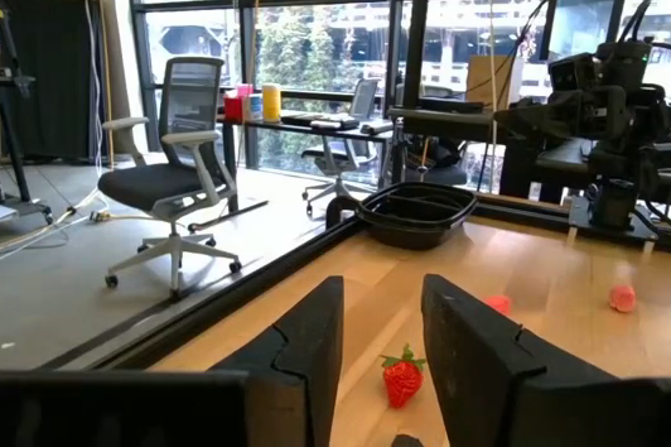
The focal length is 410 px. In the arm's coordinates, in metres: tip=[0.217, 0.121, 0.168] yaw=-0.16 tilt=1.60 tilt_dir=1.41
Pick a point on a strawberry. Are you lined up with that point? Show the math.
Strawberry: pixel (404, 374)
Going straight down, the gripper lands: below the picture
Offset right in the picture ≈ 0.039 m
Offset up in the picture ≈ 0.158 m
Picture right, in the arm's axes = (cos(yaw), sin(yaw)) = (cos(-0.16), sin(-0.16)) = (0.987, -0.159)
Picture up, in the arm's axes = (-sin(yaw), cos(yaw)) = (0.159, 0.987)
Move = offset right * picture right + offset up * picture up = 0.039 * (0.987, -0.159) + 0.158 * (0.159, 0.987) = (0.064, 0.150) m
Goal = tip + move = (0.217, 0.121) + (0.064, 0.150) = (0.281, 0.271) m
Length of the move = sqrt(0.064^2 + 0.150^2) = 0.163 m
Lined up (within 0.02 m)? 0.163 >= 0.02, so no
